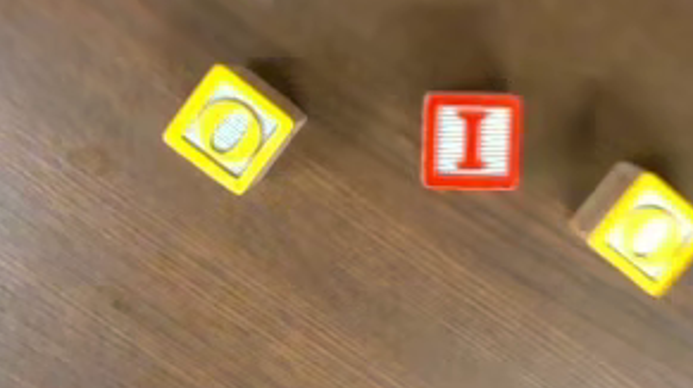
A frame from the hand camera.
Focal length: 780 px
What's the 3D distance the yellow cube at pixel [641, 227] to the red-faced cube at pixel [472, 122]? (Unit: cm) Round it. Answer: 6 cm
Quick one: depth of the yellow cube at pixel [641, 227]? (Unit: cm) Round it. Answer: 25 cm
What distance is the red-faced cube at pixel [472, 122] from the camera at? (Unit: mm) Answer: 242 mm
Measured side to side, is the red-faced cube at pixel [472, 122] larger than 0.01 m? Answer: Yes
